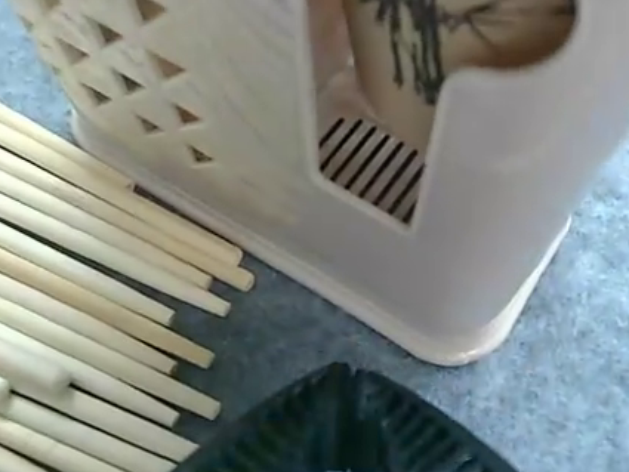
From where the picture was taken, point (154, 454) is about 0.160m away.
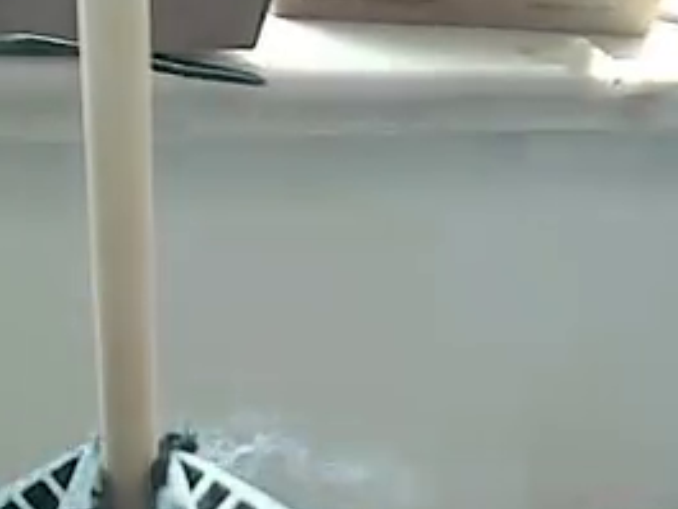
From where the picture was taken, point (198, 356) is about 0.490m away.
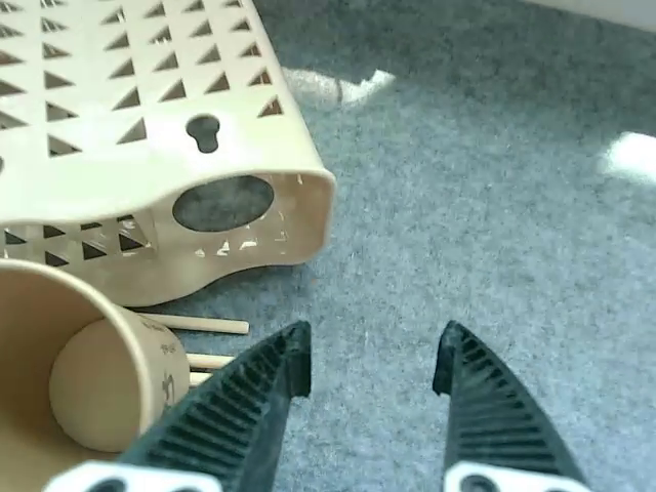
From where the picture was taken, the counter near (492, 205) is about 0.248m away.
